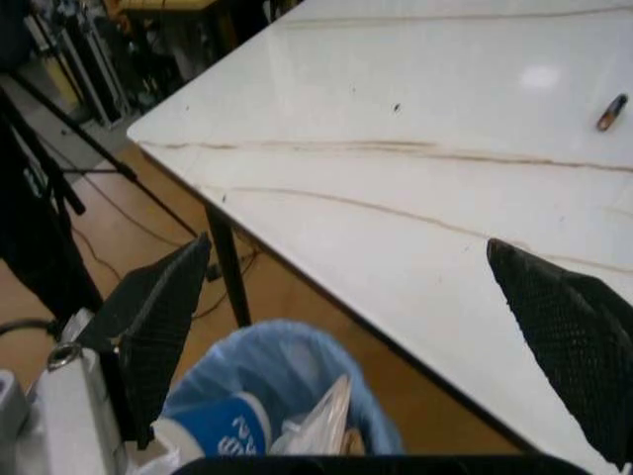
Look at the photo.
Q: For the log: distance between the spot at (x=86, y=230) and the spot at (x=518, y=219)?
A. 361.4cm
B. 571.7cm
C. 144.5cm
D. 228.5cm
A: D
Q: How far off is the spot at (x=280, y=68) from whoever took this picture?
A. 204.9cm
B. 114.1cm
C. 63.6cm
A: C
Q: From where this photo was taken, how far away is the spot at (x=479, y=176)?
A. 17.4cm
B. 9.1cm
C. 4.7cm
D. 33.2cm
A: D
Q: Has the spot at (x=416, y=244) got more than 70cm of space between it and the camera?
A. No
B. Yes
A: A
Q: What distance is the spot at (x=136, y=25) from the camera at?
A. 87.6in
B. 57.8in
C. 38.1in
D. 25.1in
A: A
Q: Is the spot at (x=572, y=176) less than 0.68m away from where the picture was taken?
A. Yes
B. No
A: A
